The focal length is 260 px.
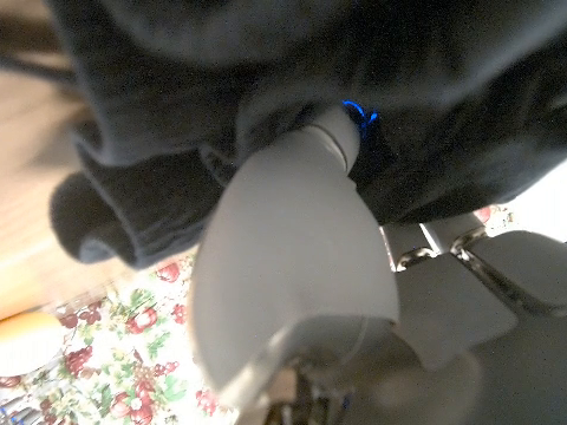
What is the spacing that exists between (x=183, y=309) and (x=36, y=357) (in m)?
0.465

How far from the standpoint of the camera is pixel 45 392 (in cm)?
85.8

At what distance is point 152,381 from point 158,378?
1.04 inches

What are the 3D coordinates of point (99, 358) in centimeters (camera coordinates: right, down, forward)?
(-54.8, 40.8, 84.7)

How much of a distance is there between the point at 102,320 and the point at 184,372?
291 mm

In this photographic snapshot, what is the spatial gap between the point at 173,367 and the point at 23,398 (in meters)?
0.470

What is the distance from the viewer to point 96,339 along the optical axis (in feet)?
2.795

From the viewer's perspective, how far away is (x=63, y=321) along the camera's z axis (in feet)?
2.822

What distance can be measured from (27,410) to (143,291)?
490mm

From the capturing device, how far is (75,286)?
0.387m

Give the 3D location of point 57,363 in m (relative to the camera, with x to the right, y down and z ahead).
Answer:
(-0.672, 0.420, 0.858)

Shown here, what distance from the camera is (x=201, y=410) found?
2.613ft

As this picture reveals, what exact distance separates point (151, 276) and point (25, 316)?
17.86 inches

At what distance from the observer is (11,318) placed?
36.7 centimetres

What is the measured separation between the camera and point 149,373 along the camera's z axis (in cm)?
80.9

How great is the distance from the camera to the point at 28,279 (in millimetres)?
247

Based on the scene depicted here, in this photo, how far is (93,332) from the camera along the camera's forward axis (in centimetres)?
85.4

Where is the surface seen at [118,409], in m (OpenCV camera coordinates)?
(-0.489, 0.547, 0.829)
